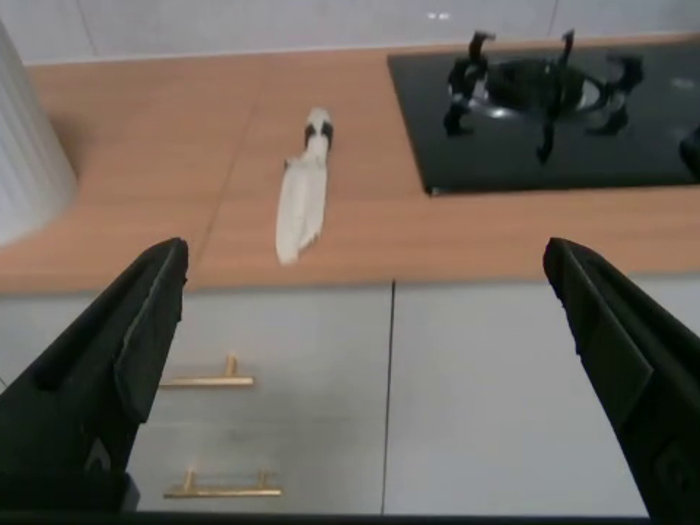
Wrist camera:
The spot at pixel (646, 131) vs the spot at pixel (56, 371): how much deeper into the scene is the first? [millimeters] Return JSON.
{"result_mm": 433}
Give me the depth of the knife seen at (304, 197). [millimeters] Return JSON.
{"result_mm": 406}
Let me know the depth of the spot at pixel (149, 203). [millimeters] Return JSON.
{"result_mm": 442}
What is the direct line distance between the knife seen at (304, 197) and the spot at pixel (292, 264)? [millimeters] Return JSON.
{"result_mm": 66}
